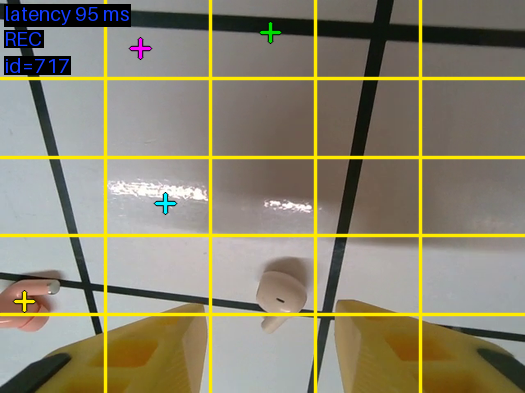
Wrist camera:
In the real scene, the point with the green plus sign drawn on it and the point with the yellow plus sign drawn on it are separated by 14.3 centimetres, point to point.
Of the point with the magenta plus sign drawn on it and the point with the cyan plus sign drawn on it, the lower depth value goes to the point with the magenta plus sign drawn on it.
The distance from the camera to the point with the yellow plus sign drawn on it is 13.4 centimetres.
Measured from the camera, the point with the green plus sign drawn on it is 8.5 centimetres away.
